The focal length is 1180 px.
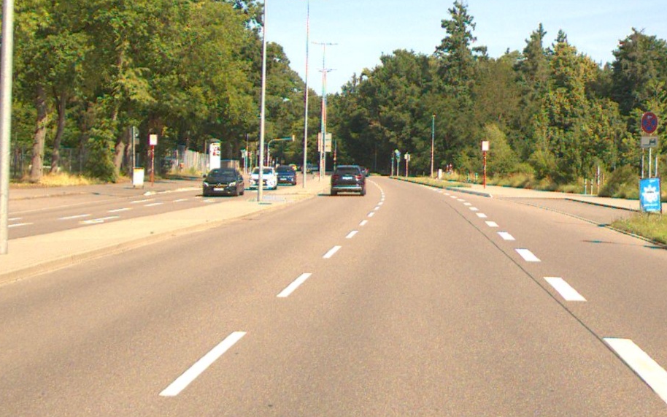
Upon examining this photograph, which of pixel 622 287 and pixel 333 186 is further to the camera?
pixel 333 186

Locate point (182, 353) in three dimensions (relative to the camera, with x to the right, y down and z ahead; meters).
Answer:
(-1.21, 1.13, 9.90)

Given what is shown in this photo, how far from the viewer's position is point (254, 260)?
19307mm

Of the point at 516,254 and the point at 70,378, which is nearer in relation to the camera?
the point at 70,378

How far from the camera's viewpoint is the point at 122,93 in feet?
260

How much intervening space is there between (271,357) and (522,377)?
7.13ft

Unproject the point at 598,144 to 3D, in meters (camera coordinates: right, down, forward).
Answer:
(17.72, -4.07, 77.48)

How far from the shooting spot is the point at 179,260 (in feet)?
63.9

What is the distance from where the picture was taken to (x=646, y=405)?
7.59 meters

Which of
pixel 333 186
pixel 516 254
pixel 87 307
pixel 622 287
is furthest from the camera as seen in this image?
pixel 333 186

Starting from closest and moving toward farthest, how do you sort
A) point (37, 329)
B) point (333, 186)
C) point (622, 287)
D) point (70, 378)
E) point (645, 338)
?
point (70, 378), point (645, 338), point (37, 329), point (622, 287), point (333, 186)

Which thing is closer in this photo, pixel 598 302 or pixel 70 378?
pixel 70 378

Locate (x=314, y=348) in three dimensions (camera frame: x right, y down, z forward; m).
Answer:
(-0.15, 1.14, 10.21)

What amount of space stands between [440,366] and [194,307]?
445cm

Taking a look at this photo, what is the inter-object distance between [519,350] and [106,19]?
191 ft

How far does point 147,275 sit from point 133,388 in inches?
338

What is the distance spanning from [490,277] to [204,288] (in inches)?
161

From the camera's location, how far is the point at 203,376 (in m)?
8.87

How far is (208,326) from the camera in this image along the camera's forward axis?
37.8ft

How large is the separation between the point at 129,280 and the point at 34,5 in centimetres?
4378

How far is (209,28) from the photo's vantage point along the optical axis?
266 ft

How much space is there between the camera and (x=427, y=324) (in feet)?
37.9

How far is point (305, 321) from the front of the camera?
467 inches
